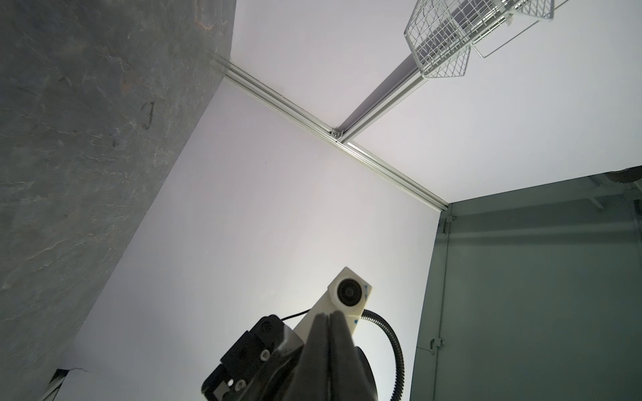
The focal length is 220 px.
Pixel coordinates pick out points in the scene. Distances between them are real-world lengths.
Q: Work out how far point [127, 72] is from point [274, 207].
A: ~46.3 centimetres
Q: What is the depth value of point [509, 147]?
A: Point [509, 147] sits about 60.5 centimetres away.
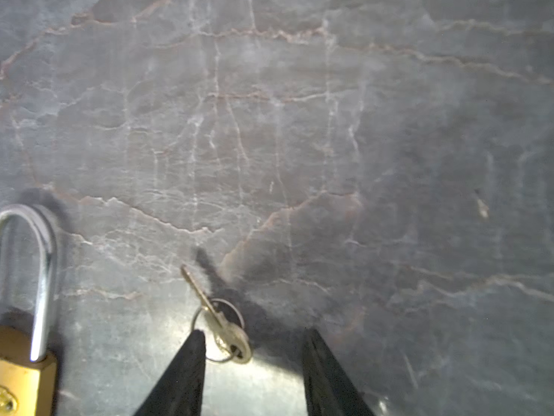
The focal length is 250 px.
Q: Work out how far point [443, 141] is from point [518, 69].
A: ~2.7 centimetres
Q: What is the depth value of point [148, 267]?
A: Point [148, 267] sits about 11.3 centimetres away.
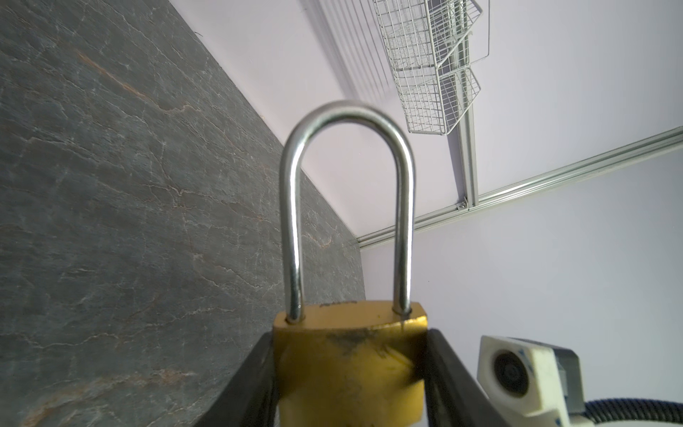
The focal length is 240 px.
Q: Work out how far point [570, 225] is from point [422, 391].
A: ~81.0 centimetres
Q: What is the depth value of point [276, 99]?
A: Point [276, 99] sits about 48.1 centimetres away.
